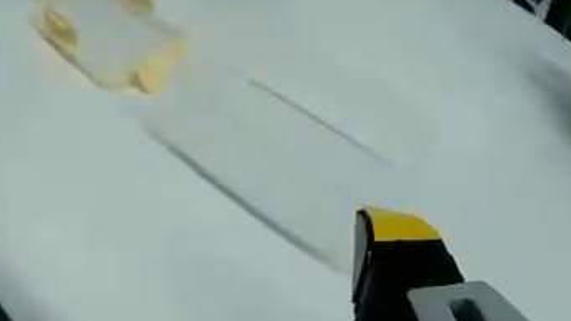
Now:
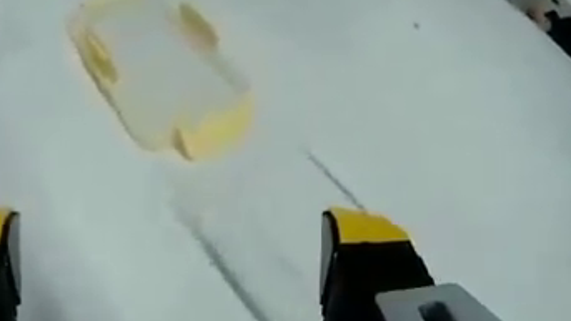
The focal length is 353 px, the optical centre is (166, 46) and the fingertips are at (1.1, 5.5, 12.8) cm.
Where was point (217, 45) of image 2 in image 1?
[157, 11]
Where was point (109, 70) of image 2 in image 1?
[69, 36]
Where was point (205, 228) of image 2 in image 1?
[168, 137]
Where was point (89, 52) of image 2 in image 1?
[49, 27]
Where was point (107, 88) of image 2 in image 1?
[69, 52]
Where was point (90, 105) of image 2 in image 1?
[56, 67]
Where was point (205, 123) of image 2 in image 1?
[156, 65]
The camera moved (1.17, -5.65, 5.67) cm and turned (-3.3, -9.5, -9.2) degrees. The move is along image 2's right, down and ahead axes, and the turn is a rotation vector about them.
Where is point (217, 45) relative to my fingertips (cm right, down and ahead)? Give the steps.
In image 1: (157, 11)
Lens distortion: small
Corrected for the turn = (157, 11) rotated by (3.3, 9.5, 9.2) degrees = (223, -6)
Disparity in y = -6 - 45 = -51 px
Pixels from centre = -6 - 46 = -52 px
Depth = (focal length × move down - pixels from centre × move ahead) / disparity = (353 × (-5.65) - (-52) × 5.67) / (-51) = (-1994.45 - (-294.84)) / (-51) = -1699.61 / (-51) = 33.3 cm
Right of the camera = (x - centre x) × depth / focal length = (217 - 166) × 33.3 / 353 = 4.8 cm
Down from the camera = (y - centre y) × depth / focal length = (45 - 46) × 33.3 / 353 = -0.1 cm
From the fingertips = (right, down, depth) - fingertips = (4.8, -0.1, 33.3) - (1.1, 5.5, 12.8) = (3.7, -5.6, 20.5) cm
Between the fingers? no
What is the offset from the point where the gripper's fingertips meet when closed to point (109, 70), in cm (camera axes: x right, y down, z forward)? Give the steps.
In image 1: (69, 36)
Lens distortion: small
Corrected for the turn = (69, 36) rotated by (3.3, 9.5, 9.2) degrees = (134, 6)
Disparity in y = 6 - 70 = -64 px
Pixels from centre = 6 - 46 = -40 px
Depth = (focal length × move down - pixels from centre × move ahead) / disparity = (353 × (-5.65) - (-40) × 5.67) / (-64) = (-1994.45 - (-226.8)) / (-64) = -1767.65 / (-64) = 27.6 cm
Right of the camera = (x - centre x) × depth / focal length = (109 - 166) × 27.6 / 353 = -4.5 cm
Down from the camera = (y - centre y) × depth / focal length = (70 - 46) × 27.6 / 353 = 1.9 cm
From the fingertips = (right, down, depth) - fingertips = (-4.5, 1.9, 27.6) - (1.1, 5.5, 12.8) = (-5.6, -3.6, 14.8) cm
Between the fingers? no
